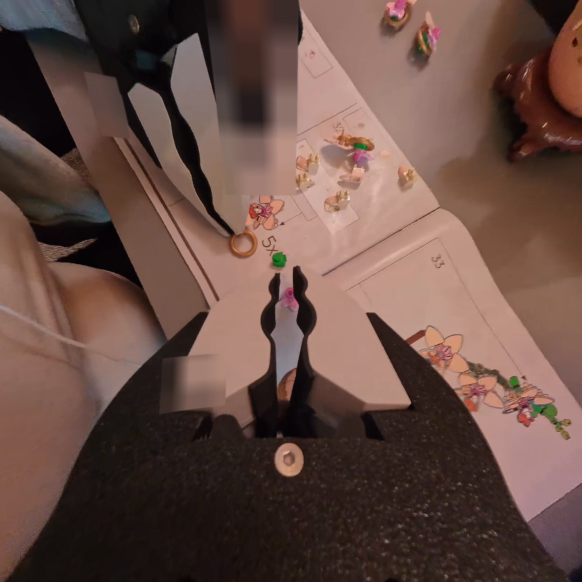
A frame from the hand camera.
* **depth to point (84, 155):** 7.2 in.
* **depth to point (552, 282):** 6.7 in.
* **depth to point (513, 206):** 7.0 in.
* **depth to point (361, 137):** 6.6 in.
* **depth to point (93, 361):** 7.3 in.
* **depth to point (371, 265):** 6.7 in.
